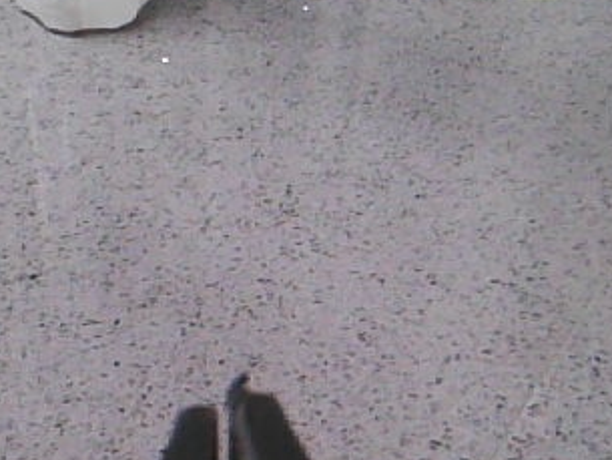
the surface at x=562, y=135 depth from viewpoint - 44 cm
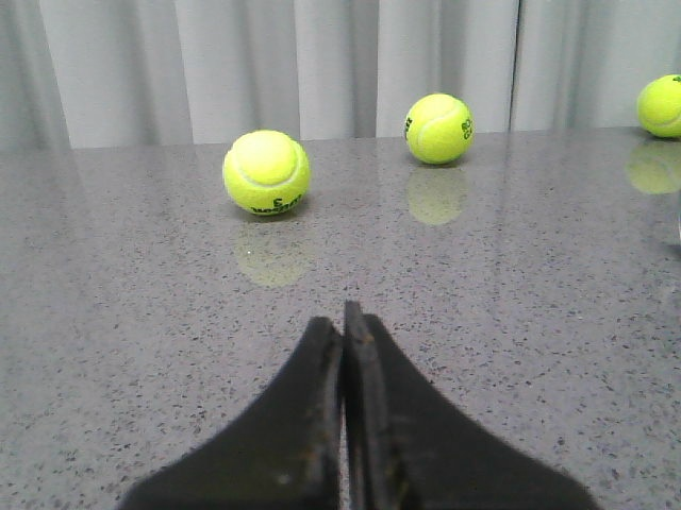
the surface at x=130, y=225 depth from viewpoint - 42 cm
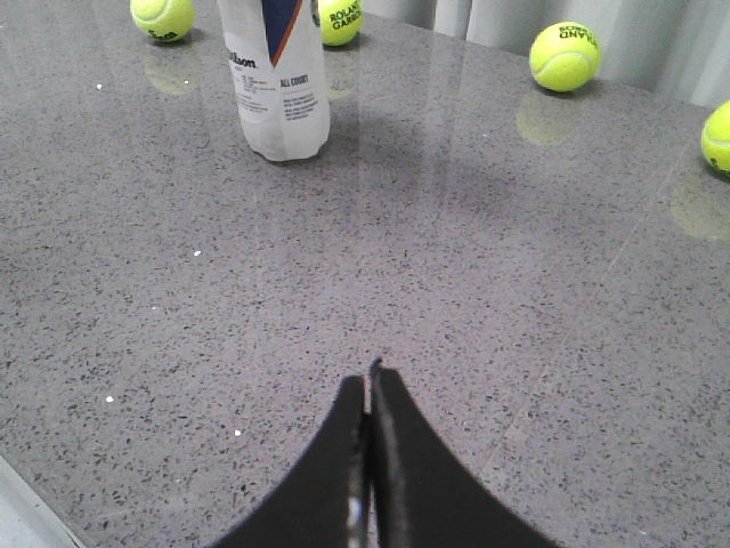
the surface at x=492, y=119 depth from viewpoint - 55 cm
